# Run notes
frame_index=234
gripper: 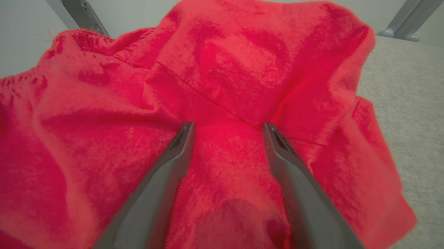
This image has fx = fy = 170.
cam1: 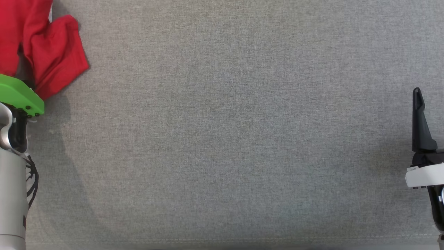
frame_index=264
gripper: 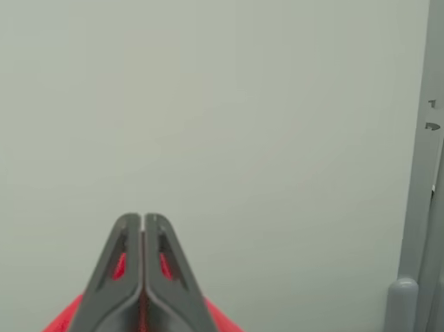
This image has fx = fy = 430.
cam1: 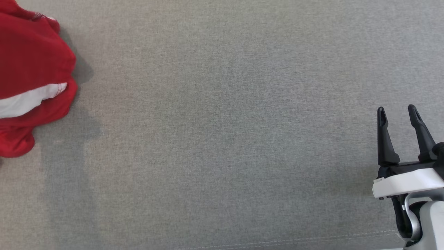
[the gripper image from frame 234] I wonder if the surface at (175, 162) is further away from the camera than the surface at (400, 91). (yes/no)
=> No.
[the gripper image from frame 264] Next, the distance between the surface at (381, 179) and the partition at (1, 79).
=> 49 centimetres.
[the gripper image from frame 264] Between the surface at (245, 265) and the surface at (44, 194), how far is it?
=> 31 centimetres.
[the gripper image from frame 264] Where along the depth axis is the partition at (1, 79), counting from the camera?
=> 49 centimetres.
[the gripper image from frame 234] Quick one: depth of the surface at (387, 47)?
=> 20 centimetres.
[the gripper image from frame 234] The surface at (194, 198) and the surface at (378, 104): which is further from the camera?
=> The surface at (378, 104).
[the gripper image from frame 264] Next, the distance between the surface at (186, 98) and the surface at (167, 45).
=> 7 centimetres.
